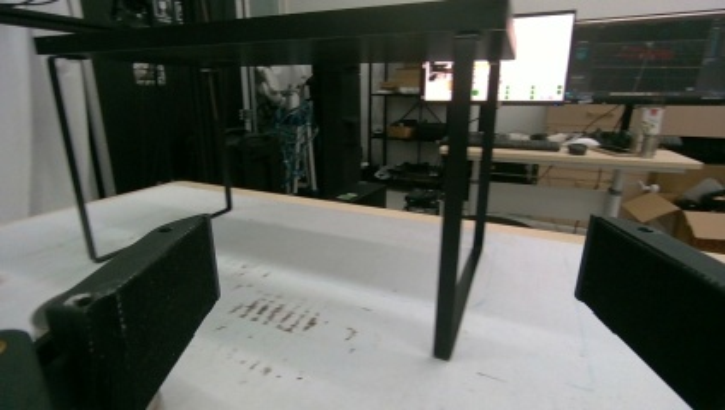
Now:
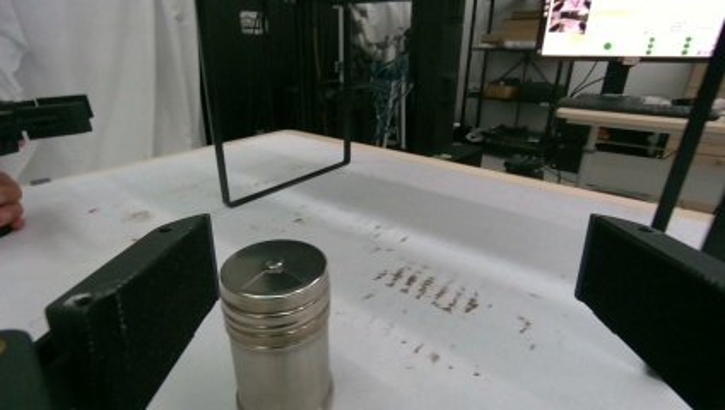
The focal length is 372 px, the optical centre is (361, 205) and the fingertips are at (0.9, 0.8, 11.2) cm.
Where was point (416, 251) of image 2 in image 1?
[274, 285]
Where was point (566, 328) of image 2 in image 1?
[384, 332]
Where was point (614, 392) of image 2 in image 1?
[405, 373]
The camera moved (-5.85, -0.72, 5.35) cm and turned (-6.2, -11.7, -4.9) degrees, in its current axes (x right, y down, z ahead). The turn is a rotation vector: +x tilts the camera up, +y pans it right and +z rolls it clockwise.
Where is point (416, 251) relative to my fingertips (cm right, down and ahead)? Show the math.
In image 1: (274, 285)
Lens distortion: small
Corrected for the turn = (274, 285) rotated by (6.2, 11.7, 4.9) degrees = (348, 238)
Shift in x = 348 - 416 = -68 px
Pixels from centre = 348 - 361 = -13 px
Depth = (focal length · move right - pixels from centre · move ahead) / shift = (372 · (-5.85) - (-13) · 5.35) / (-68) = (-2176.2 - (-69.55)) / (-68) = -2106.65 / (-68) = 31.0 cm
Right of the camera = (x - centre x) · depth / focal length = (416 - 361) · 31.0 / 372 = 4.6 cm
Down from the camera = (y - centre y) · depth / focal length = (251 - 205) · 31.0 / 372 = 3.8 cm
Offset = (right, down, depth) - fingertips = (4.6, 3.8, 31.0) - (0.9, 0.8, 11.2) = (3.7, 3.0, 19.8) cm
Between the fingers? no
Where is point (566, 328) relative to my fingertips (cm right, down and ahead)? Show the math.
In image 1: (384, 332)
Lens distortion: small
Corrected for the turn = (384, 332) rotated by (6.2, 11.7, 4.9) degrees = (451, 296)
Shift in x = 451 - 566 = -115 px
Pixels from centre = 451 - 361 = 90 px
Depth = (focal length · move right - pixels from centre · move ahead) / shift = (372 · (-5.85) - 90 · 5.35) / (-115) = (-2176.2 - 481.5) / (-115) = -2657.7 / (-115) = 23.1 cm
Right of the camera ≈ 12.9 cm
Down from the camera ≈ 7.8 cm
Offset = (right, down, depth) - fingertips = (12.9, 7.8, 23.1) - (0.9, 0.8, 11.2) = (12.0, 7.0, 11.9) cm
Between the fingers? no
